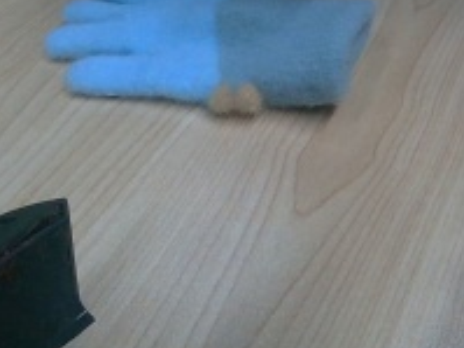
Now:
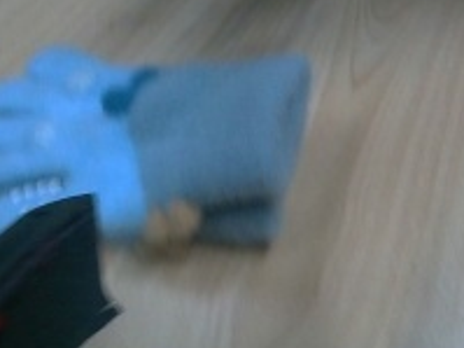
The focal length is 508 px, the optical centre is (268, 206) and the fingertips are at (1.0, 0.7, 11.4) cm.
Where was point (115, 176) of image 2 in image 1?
[194, 62]
